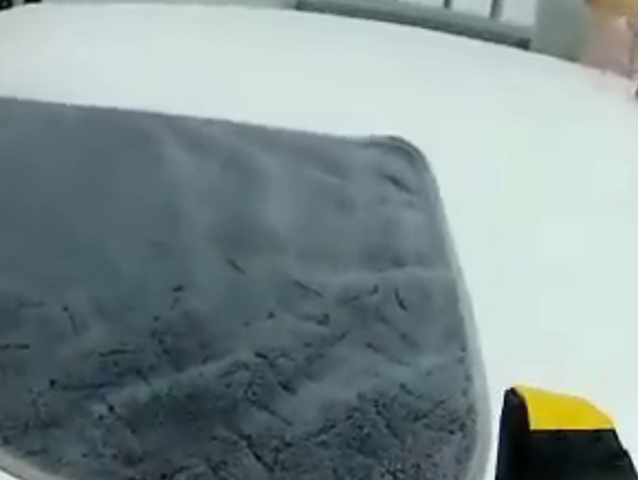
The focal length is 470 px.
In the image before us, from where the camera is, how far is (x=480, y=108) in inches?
21.96

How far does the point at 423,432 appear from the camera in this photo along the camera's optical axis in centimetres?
17.7

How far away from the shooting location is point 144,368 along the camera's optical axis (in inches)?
7.15

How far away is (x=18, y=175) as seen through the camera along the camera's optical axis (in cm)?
28.6

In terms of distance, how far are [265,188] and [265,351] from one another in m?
0.14

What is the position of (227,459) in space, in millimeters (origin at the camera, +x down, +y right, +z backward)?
(81, -29, -156)

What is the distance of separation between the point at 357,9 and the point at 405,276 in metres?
2.33

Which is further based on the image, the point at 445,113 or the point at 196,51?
the point at 196,51

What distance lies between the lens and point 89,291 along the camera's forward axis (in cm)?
21.2

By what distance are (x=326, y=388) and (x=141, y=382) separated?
7.6 cm

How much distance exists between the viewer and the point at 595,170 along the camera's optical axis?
0.45m

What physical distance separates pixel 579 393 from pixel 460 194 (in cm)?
19.1

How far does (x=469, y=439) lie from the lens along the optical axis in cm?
17.7

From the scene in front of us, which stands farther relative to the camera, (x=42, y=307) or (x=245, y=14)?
(x=245, y=14)

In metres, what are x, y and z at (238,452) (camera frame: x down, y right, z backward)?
(0.080, -0.026, -0.159)

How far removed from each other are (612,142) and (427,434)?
0.56 metres

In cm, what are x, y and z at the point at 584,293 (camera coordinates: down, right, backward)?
(4.0, 17.7, -27.2)

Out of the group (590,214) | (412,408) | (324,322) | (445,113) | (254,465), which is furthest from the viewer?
(445,113)

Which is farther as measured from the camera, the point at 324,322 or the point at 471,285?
the point at 471,285

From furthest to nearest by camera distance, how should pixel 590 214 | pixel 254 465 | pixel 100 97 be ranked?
1. pixel 100 97
2. pixel 590 214
3. pixel 254 465

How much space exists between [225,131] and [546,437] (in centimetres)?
35.6

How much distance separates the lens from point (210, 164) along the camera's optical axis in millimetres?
338

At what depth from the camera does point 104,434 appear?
152 millimetres
